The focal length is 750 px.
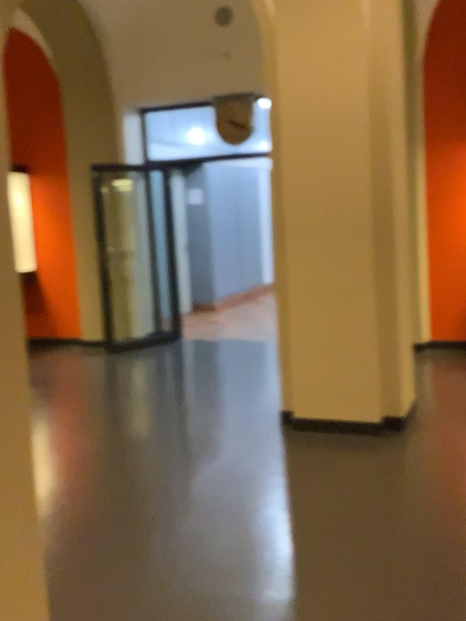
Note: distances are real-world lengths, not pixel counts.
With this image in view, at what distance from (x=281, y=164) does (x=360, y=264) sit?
2.63 feet

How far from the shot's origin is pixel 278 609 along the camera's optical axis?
2781mm

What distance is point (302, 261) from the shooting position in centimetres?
466

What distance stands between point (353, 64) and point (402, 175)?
0.73 m

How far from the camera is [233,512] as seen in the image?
3.63 metres

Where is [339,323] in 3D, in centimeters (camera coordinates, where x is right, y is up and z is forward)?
(68, -8, 471)

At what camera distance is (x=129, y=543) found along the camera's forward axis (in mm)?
3388

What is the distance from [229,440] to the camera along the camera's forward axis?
4.72 meters

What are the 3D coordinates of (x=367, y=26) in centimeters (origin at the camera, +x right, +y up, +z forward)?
(81, 171, 441)

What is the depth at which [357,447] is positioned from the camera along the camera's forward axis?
4.48 m

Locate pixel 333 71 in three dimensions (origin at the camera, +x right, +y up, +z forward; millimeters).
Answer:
(606, 1447, 4438)

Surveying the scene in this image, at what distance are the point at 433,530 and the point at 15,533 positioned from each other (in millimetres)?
2645

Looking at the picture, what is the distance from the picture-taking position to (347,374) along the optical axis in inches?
187

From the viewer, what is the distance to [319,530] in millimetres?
3417

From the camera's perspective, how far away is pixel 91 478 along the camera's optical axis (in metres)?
4.29
